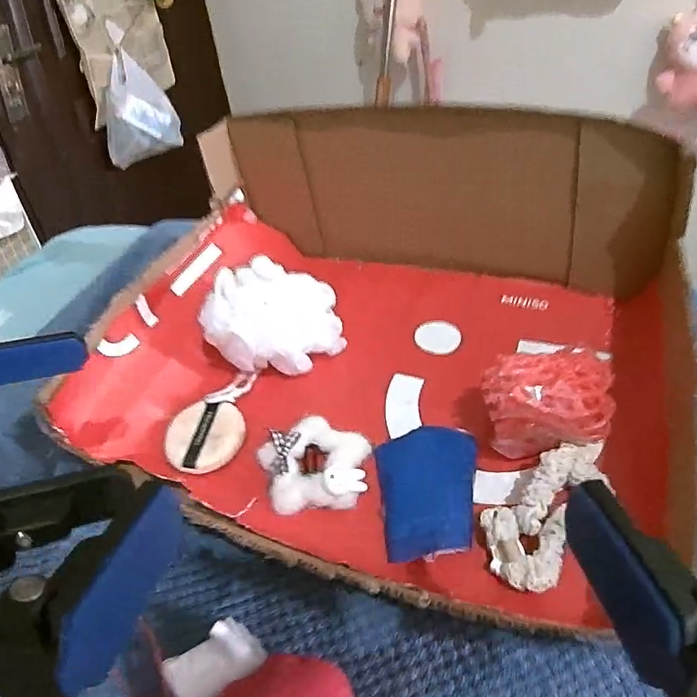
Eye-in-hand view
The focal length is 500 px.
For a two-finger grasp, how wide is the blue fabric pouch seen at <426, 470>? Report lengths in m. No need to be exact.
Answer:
0.05
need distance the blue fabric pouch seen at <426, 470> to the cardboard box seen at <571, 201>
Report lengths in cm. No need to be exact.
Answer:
21
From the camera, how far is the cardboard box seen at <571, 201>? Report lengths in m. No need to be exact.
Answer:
0.31
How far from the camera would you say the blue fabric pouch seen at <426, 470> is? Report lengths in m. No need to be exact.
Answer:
0.25
